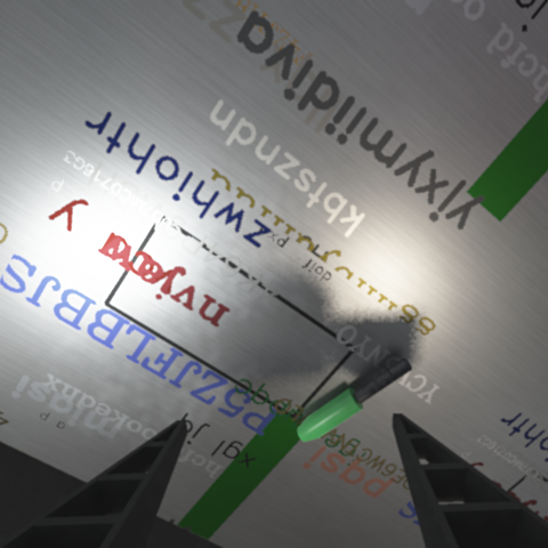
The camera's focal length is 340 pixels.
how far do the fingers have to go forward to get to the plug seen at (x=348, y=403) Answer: about 1.2 centimeters
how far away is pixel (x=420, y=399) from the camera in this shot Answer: about 16.8 centimeters
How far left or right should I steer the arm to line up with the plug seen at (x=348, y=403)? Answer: right 2.6 centimeters
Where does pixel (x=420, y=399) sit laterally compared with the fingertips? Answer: right 6.3 centimeters
